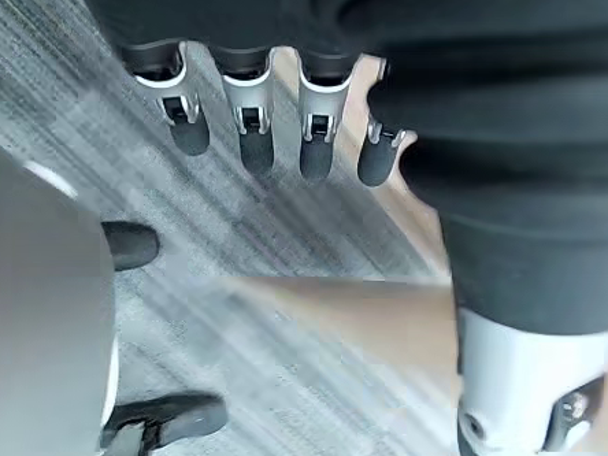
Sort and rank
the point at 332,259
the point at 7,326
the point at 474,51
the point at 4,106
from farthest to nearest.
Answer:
the point at 332,259, the point at 4,106, the point at 7,326, the point at 474,51

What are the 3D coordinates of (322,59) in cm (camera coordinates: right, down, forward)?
(0.5, -4.7, 12.8)

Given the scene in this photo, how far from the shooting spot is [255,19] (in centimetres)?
7.6

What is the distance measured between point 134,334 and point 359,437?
418 mm

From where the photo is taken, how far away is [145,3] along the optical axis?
79 millimetres

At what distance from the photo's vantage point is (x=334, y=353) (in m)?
0.689

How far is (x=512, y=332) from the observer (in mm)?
62

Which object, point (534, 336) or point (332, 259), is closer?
point (534, 336)

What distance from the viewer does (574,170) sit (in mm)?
50

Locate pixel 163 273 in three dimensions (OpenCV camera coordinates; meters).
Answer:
(-0.198, 0.064, 0.589)

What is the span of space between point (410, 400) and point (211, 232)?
464mm

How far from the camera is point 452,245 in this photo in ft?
0.212

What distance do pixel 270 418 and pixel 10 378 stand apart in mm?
581

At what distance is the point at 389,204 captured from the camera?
0.689m

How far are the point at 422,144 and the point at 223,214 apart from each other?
0.571 m

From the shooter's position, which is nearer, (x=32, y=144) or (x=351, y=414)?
(x=32, y=144)

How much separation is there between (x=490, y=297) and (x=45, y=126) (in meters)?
0.604

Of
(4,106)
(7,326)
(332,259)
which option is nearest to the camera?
(7,326)

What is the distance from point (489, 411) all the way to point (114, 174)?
1.902 feet

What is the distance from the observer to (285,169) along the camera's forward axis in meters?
0.655

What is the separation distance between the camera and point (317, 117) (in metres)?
0.165

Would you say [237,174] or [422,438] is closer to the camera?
[237,174]

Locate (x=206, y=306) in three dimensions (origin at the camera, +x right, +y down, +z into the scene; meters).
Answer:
(-0.145, 0.115, 0.611)
